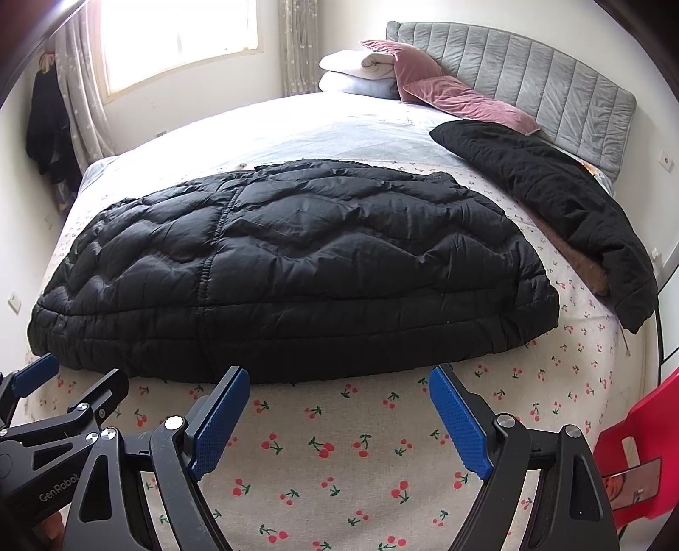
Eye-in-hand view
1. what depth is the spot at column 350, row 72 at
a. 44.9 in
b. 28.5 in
a
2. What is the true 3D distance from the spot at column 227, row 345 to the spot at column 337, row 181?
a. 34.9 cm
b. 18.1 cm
b
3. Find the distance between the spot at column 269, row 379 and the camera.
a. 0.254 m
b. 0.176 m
b
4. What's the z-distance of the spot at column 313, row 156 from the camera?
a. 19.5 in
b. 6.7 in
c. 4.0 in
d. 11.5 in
a
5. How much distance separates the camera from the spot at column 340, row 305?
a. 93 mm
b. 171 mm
b
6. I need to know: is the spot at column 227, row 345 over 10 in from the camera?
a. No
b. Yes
a
